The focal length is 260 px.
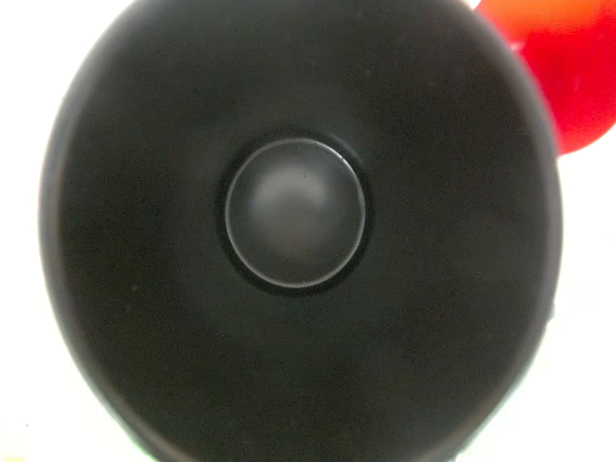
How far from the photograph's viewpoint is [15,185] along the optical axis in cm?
17.9

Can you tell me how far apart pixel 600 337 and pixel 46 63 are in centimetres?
45.8

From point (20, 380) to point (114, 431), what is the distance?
3.13 inches

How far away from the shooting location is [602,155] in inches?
8.06

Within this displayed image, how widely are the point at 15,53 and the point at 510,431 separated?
0.46 meters

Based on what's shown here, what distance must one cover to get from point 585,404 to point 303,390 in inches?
10.64

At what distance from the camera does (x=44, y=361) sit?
0.19 m

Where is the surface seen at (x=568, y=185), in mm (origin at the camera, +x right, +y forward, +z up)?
(195, 205, 32)

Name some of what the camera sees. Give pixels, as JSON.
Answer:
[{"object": "black mug", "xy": [294, 240]}]

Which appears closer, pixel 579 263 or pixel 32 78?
pixel 32 78

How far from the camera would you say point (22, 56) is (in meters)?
0.17

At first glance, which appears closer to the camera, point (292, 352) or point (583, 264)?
point (292, 352)

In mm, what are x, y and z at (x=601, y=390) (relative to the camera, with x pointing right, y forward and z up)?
(225, 216, -114)

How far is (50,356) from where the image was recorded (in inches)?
7.46

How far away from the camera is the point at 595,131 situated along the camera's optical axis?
4.88 inches

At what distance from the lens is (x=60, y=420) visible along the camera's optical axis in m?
0.19

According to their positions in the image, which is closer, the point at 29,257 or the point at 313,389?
the point at 313,389

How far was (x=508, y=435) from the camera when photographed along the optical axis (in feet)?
0.71
